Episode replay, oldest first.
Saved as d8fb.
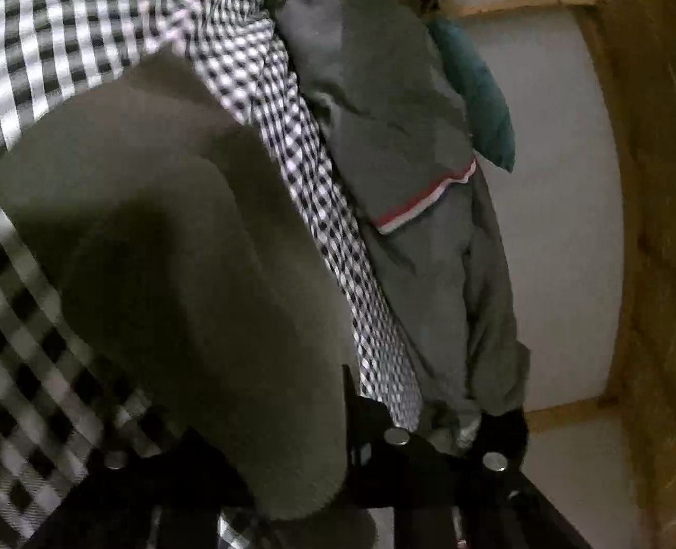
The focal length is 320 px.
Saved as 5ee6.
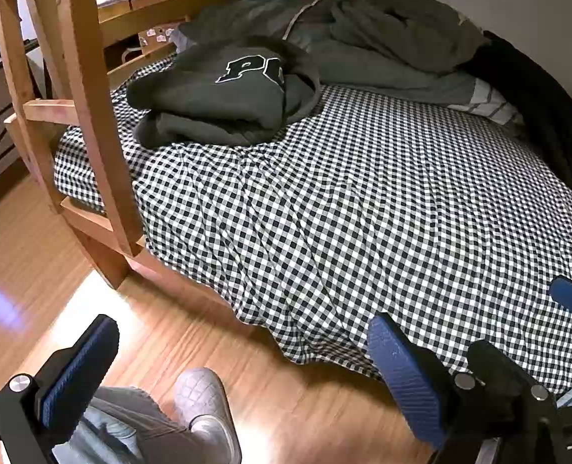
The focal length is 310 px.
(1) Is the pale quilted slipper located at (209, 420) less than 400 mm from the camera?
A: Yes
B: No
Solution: B
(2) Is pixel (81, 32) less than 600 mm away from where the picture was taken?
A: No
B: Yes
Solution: B
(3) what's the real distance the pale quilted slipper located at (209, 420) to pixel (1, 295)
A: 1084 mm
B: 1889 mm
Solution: A
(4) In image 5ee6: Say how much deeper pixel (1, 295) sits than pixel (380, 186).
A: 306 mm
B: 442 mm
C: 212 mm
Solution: B
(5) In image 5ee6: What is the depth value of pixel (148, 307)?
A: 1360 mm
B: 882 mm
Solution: B
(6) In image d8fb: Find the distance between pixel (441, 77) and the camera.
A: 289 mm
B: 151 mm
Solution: A
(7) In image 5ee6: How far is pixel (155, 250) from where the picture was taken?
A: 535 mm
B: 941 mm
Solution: A
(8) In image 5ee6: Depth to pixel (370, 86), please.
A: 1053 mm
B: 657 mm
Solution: B
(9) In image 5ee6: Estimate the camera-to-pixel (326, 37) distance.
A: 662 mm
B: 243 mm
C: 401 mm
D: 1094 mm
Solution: A
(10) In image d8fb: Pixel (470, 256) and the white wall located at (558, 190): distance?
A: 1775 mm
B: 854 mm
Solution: B
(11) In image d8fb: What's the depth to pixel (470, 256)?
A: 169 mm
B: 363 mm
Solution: B
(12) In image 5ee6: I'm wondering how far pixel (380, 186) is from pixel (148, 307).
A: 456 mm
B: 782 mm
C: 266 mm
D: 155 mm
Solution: B
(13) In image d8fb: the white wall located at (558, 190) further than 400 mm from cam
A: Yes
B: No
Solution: A
